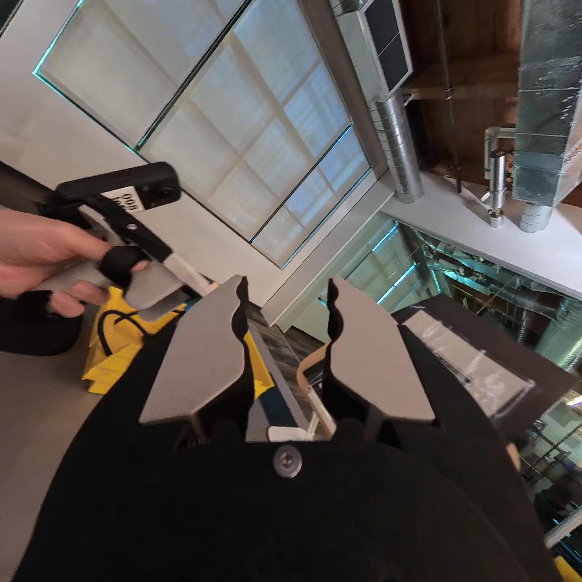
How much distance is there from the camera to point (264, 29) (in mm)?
2270

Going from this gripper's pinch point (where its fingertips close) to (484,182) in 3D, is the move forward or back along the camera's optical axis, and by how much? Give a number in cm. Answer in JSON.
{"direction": "forward", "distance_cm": 278.3}

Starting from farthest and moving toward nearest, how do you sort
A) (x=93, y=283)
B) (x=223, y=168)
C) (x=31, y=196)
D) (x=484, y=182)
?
(x=484, y=182) → (x=223, y=168) → (x=31, y=196) → (x=93, y=283)

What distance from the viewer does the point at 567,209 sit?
233.6 cm

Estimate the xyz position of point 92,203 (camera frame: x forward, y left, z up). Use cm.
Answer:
(21.6, 17.5, 7.7)

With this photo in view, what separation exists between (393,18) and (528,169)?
1.56 meters

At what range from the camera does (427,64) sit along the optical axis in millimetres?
2538

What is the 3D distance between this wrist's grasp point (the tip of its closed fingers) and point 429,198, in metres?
3.83

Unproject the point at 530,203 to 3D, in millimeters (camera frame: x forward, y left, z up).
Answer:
(2196, -2158, 784)

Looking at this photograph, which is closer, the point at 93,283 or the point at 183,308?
the point at 93,283

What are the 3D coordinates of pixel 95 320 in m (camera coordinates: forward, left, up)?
(0.394, 0.315, -0.048)

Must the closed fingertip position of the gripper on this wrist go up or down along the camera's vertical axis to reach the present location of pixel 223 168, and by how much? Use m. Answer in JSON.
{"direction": "up", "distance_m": 1.358}

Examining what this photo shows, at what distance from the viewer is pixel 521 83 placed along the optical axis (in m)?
1.50

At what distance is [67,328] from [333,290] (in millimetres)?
432

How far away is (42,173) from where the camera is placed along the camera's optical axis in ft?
6.68

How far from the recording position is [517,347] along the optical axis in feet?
1.63

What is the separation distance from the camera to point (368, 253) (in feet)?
15.53

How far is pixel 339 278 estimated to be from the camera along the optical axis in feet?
0.40

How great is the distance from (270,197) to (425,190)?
2124 millimetres

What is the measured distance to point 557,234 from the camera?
2.30 meters

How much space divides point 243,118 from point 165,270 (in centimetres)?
298.5

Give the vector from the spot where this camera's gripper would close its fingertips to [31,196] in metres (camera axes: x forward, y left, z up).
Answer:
(1.771, 2.033, 0.734)

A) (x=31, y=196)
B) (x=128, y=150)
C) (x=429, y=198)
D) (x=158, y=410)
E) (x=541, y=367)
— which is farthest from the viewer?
(x=429, y=198)

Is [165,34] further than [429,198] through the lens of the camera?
No

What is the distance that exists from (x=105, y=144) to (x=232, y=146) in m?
1.16

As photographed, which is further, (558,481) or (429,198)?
(558,481)

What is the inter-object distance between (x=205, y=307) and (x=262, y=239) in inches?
135.39
